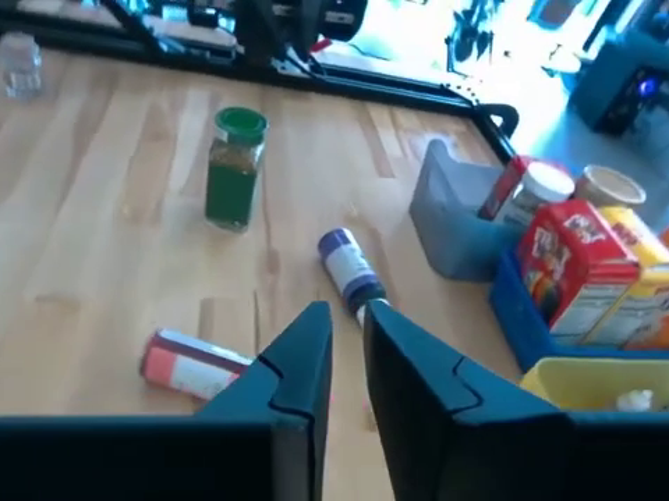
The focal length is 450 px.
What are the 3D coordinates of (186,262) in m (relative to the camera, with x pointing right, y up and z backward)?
(-0.129, -0.010, -0.388)

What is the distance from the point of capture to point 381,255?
0.459 m

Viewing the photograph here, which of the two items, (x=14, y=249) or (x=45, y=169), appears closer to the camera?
(x=14, y=249)

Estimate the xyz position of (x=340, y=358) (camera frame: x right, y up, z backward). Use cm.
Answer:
(0.4, -8.5, -35.9)

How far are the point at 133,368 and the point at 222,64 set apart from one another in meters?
0.478

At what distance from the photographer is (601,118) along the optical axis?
3.269 meters

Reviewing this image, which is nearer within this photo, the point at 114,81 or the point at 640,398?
the point at 640,398

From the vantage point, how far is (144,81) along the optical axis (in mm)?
584

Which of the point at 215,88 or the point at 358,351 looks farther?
the point at 215,88

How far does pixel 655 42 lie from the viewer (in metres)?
3.068

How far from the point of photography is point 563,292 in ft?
1.137

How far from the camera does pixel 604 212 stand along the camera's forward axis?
0.363 meters

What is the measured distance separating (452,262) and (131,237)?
0.973 ft

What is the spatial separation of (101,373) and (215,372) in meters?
0.083

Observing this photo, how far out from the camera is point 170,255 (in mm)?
388

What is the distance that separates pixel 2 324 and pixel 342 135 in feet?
1.446

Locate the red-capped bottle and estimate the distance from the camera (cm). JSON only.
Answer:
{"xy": [197, 365], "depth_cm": 28.7}

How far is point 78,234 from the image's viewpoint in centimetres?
37.7
